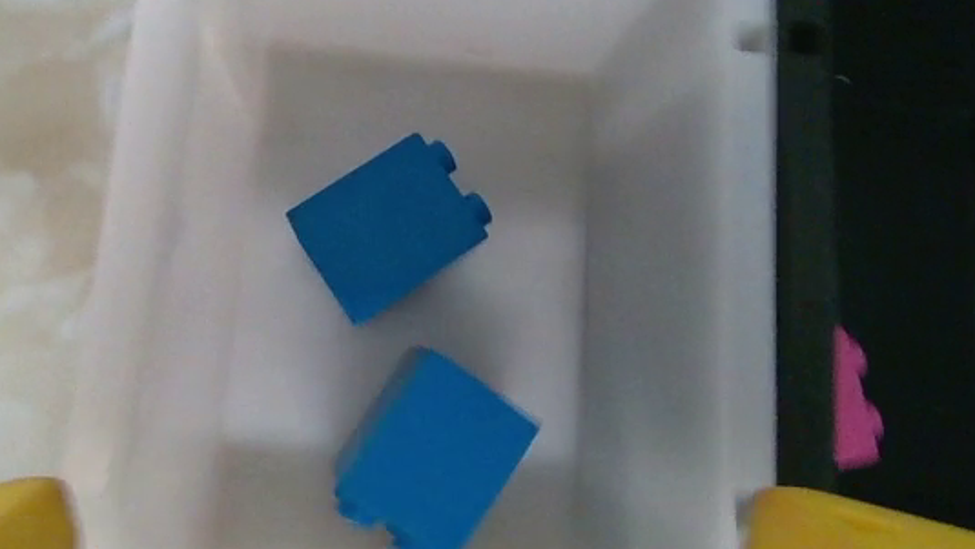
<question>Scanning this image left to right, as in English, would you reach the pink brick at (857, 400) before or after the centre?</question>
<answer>After.</answer>
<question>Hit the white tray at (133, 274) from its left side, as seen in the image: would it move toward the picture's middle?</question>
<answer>Yes.</answer>
